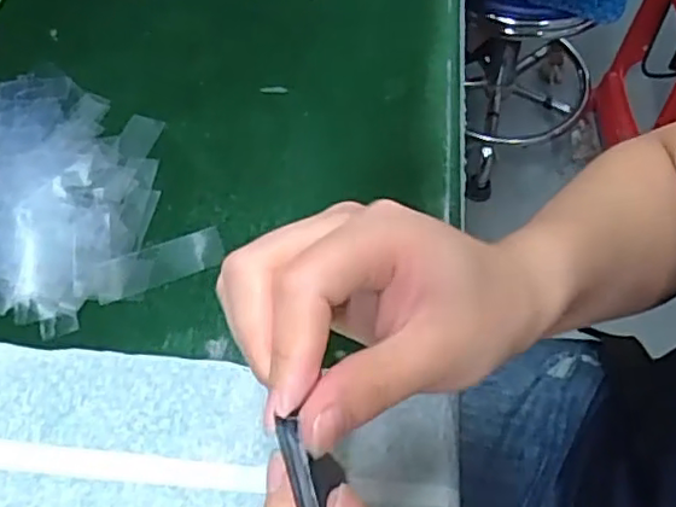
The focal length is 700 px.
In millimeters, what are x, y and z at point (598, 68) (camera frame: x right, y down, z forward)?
(464, -330, 1196)

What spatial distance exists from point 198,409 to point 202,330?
0.117 feet

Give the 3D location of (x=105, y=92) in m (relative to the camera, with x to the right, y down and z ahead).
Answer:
(-0.136, -0.096, 0.409)

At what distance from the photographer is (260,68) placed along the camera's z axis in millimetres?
417

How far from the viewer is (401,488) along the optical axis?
295mm

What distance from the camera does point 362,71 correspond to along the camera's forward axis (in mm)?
406

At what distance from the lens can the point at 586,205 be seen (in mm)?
325

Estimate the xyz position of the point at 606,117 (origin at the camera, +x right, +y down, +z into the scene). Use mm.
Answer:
(524, -267, 1326)

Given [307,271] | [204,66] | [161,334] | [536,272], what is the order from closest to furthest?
[307,271] < [536,272] < [161,334] < [204,66]

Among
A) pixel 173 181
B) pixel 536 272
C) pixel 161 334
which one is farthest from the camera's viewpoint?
pixel 173 181

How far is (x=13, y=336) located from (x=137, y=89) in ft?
0.505

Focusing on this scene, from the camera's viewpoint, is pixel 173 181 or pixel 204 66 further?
pixel 204 66

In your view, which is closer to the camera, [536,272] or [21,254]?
[536,272]

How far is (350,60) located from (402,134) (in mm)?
63

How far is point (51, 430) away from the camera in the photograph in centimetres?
31.5

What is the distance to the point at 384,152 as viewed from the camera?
37.7cm

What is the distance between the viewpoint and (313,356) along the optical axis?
20.7 cm

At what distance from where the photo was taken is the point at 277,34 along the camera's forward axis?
0.432 m

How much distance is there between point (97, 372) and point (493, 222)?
3.112ft

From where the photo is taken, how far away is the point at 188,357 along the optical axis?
327mm

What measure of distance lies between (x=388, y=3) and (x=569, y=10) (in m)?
0.571

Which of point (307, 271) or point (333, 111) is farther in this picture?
point (333, 111)

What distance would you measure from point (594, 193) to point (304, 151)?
151 mm
